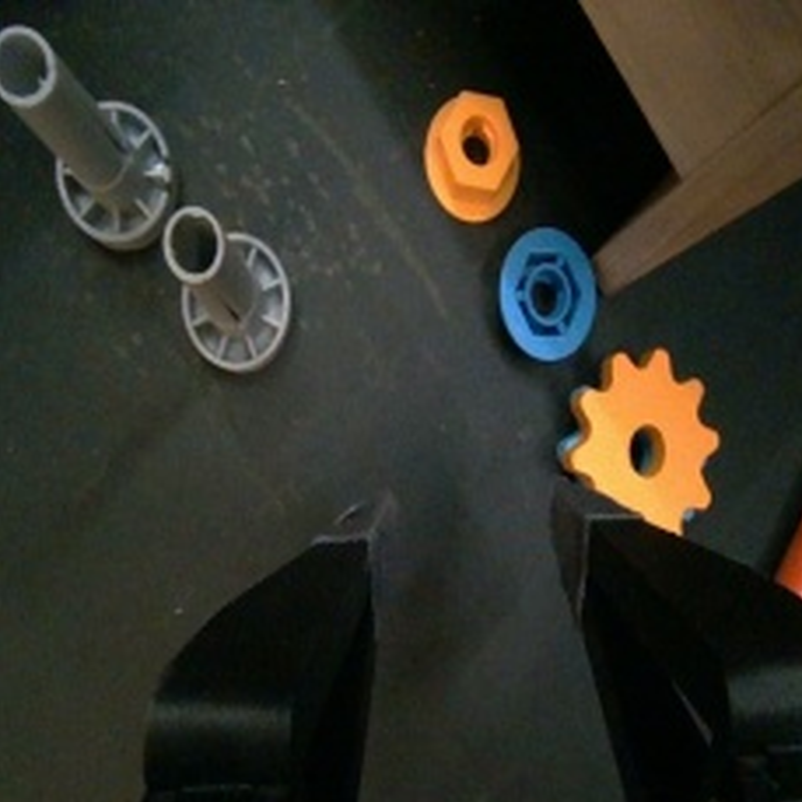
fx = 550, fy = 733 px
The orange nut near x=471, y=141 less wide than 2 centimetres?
no

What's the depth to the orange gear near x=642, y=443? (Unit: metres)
Estimated at 0.191 metres.

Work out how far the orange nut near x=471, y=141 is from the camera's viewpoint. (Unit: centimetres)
The camera is 18.6 centimetres from the orange nut near x=471, y=141.

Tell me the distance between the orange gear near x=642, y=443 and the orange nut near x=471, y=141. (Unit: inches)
The distance is about 3.8 inches.

